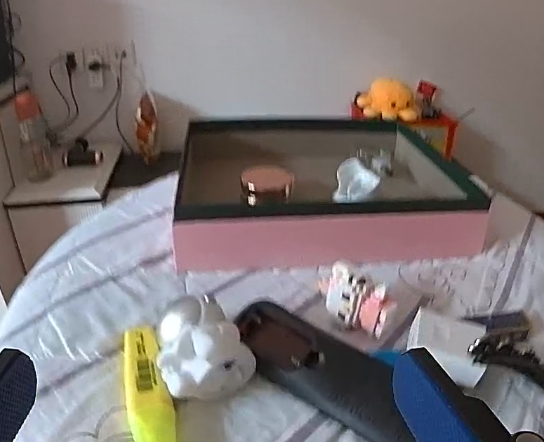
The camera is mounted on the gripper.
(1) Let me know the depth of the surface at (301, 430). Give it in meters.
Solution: around 0.219 meters
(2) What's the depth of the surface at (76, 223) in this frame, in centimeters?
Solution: around 109.9 centimeters
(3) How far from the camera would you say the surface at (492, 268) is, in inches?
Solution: around 14.1 inches
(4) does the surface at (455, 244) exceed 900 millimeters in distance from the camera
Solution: nope
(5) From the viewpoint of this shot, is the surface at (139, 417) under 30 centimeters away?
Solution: yep
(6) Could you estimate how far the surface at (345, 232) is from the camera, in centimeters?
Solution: around 34.6 centimeters
